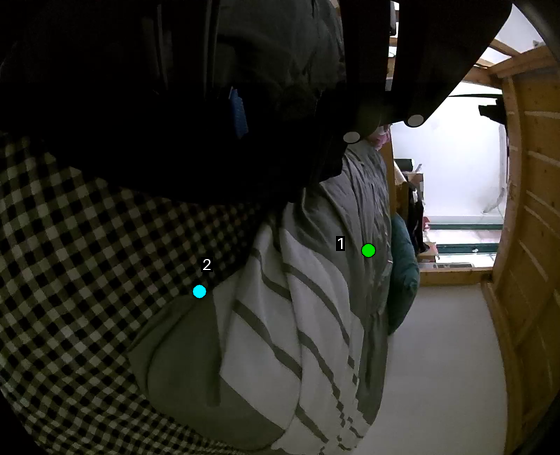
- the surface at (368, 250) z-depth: 18.2 inches
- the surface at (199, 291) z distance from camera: 7.6 inches
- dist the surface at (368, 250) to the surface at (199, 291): 15.3 inches
